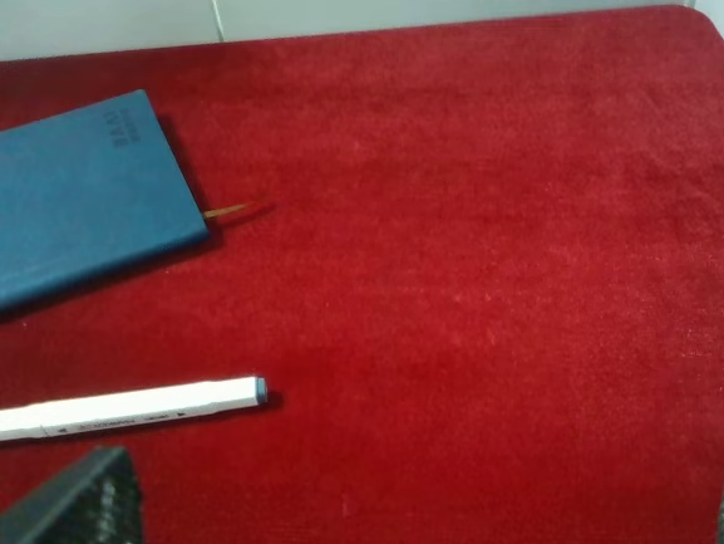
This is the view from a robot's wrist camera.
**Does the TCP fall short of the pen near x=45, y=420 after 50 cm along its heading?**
No

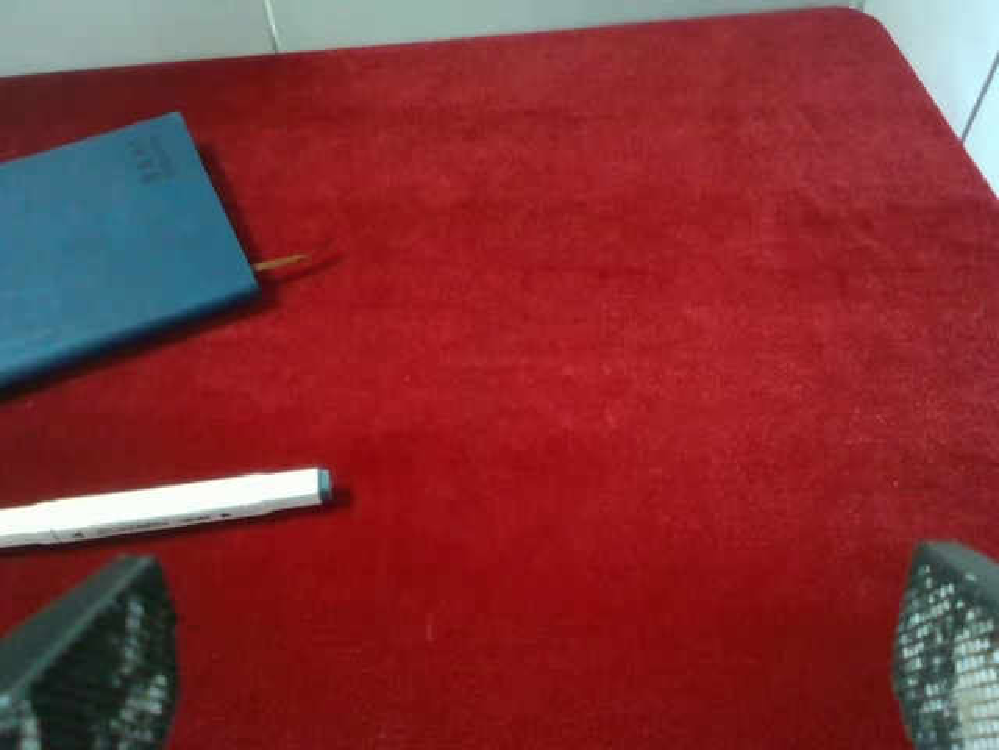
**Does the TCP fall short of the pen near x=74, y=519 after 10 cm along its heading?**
Yes

